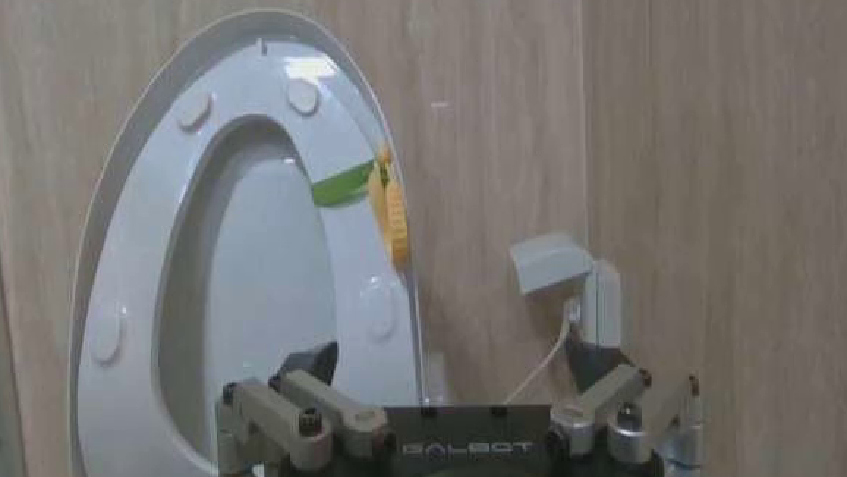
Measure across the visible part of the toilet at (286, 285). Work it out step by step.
Actual span ≈ 36.5 cm
Opposite edges: (76, 277), (415, 291)
Apparent span = sqrt((415 - 76)^2 + (291 - 277)^2) = 339 px
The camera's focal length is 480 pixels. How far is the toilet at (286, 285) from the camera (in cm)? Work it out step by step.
Distance = focal length * actual span / apparent span = 480 * 36.5 / 339 = 51.7 cm
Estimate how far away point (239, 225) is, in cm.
56.1
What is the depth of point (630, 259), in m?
0.633
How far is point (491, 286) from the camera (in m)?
0.820
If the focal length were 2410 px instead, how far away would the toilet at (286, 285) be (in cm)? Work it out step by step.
Distance = focal length * actual span / apparent span = 2410 * 36.5 / 339 = 259.5 cm
